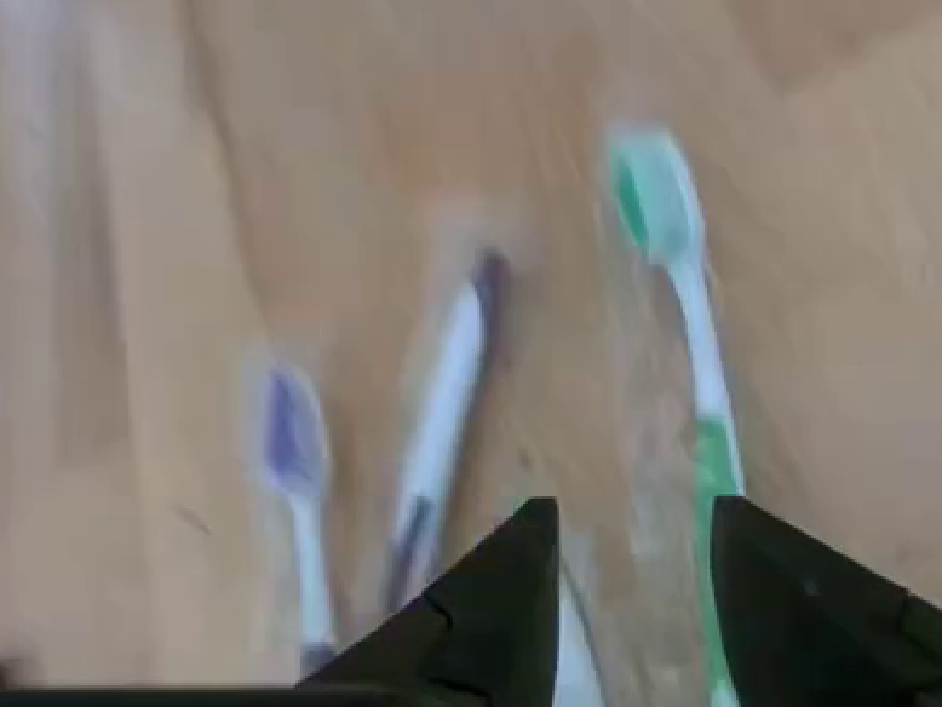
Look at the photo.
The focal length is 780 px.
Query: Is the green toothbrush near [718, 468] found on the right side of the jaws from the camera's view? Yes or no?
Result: Yes.
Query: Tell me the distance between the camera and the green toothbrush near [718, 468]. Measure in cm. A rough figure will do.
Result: About 15 centimetres.
